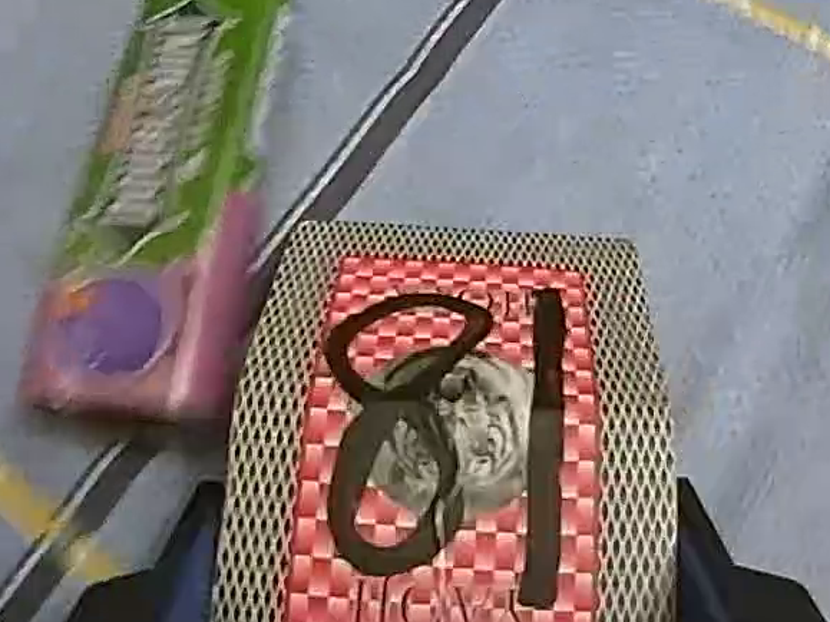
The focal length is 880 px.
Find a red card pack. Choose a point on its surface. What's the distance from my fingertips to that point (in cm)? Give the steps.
Where the fingertips would meet: pixel (446, 529), depth ≈ 12.9 cm
Red card pack: pixel (449, 515), depth ≈ 10.7 cm
Ahead = object depth - fingertip depth = 10.7 - 12.9 = -2.2 cm
Right of the fingertips ≈ 0.0 cm
Down from the fingertips ≈ -0.8 cm
Distance = sqrt(ahead^2 + right^2 + down^2) = sqrt((-2.2)^2 + 0.0^2 + (-0.8)^2) = 2.3 cm
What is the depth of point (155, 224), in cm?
12.5
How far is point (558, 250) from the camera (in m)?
0.131
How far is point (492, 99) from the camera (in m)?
0.156
